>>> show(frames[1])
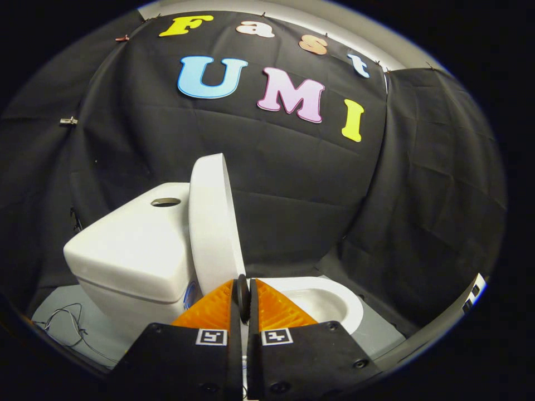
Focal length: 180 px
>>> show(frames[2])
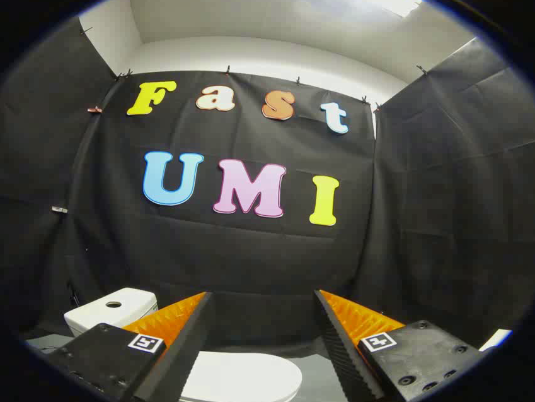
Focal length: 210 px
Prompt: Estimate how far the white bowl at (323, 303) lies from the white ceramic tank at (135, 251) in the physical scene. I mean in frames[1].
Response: About 61.7 centimetres.

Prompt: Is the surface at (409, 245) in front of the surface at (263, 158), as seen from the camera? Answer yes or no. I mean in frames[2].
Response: yes

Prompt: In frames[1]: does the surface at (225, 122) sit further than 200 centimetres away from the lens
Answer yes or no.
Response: no

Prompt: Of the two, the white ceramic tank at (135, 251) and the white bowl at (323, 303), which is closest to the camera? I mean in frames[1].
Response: That would be the white ceramic tank.

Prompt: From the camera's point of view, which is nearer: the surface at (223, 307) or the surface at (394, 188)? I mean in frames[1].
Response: The surface at (223, 307) is closest.

